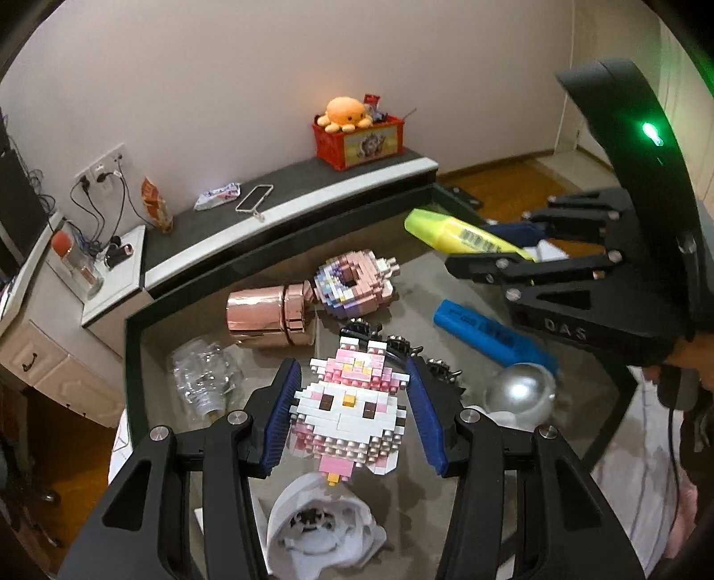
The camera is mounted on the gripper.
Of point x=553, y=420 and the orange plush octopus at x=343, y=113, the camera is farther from the orange plush octopus at x=343, y=113.
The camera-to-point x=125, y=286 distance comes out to 26 in.
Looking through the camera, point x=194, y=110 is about 28 in away.
